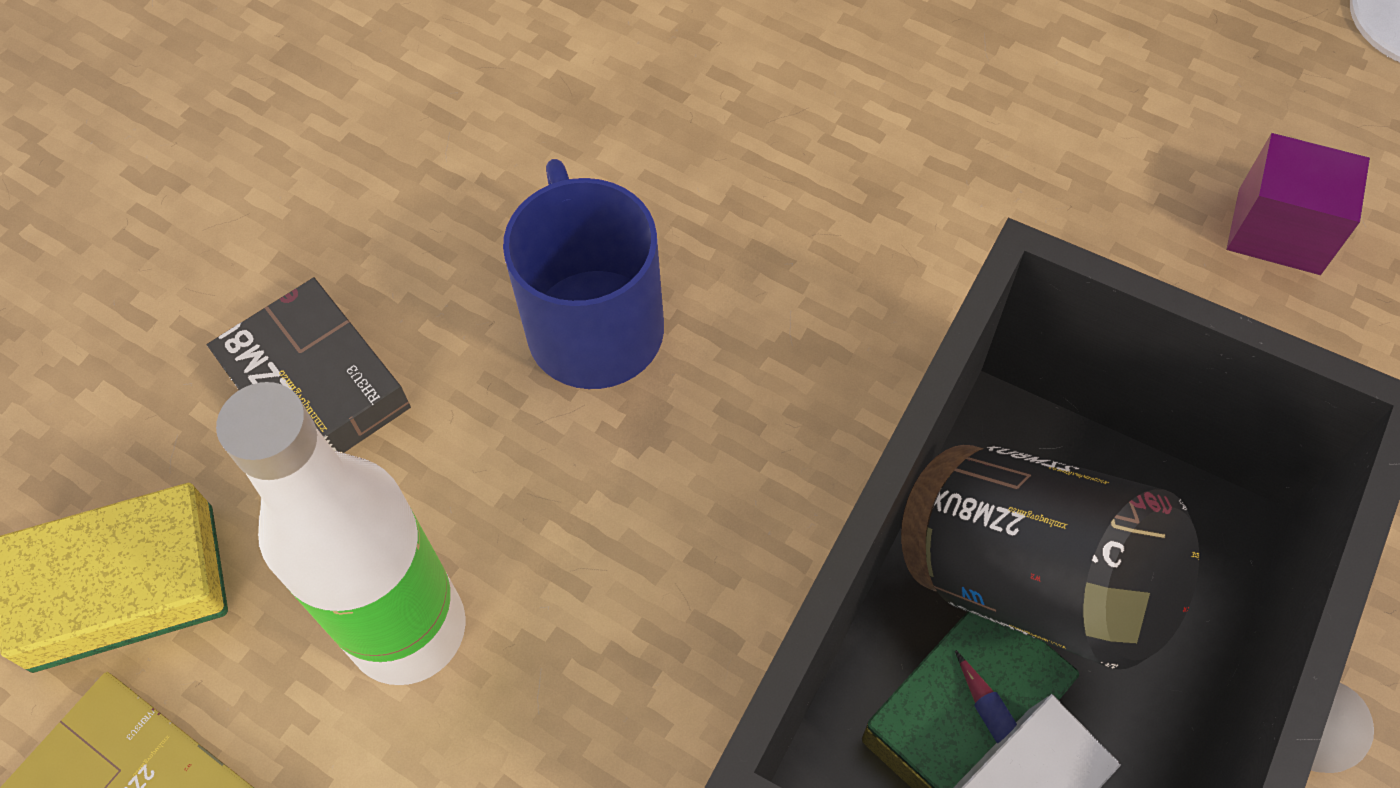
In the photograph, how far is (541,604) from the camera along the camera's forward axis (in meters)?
0.66

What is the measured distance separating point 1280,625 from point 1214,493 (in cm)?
10.8

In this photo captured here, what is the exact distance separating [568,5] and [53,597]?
0.47 m

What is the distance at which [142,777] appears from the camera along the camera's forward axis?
0.61 m

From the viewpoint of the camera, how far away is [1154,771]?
612 millimetres

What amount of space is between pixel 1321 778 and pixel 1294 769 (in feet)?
0.45

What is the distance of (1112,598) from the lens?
517mm

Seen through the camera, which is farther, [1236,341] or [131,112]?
[131,112]

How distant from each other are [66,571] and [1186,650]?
0.55 m

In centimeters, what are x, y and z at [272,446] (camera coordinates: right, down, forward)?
(-14.6, 1.8, 44.5)

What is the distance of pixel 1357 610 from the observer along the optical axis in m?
0.53

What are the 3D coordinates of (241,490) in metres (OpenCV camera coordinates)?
(-0.243, 0.051, 0.691)

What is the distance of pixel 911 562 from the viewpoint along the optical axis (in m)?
0.60

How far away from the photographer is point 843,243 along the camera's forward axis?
75.7 centimetres

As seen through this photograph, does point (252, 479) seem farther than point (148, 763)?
No

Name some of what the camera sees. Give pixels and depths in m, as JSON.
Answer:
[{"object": "sponge", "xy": [942, 703], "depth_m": 0.595}]

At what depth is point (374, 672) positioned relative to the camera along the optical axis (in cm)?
62.5

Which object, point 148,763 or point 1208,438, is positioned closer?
point 148,763
